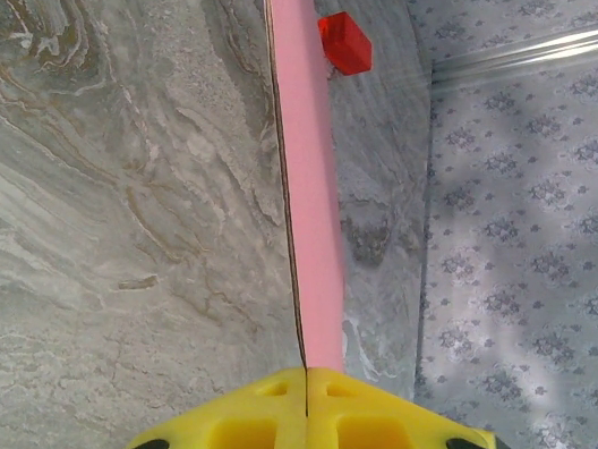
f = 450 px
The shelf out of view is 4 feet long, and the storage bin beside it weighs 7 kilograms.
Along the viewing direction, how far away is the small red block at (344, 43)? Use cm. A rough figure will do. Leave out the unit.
40

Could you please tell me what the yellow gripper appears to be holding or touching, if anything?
A flat pink panel

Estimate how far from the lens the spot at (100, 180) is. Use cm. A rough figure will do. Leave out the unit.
21

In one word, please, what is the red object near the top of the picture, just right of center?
Block

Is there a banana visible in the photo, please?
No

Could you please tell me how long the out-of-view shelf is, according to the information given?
4 feet

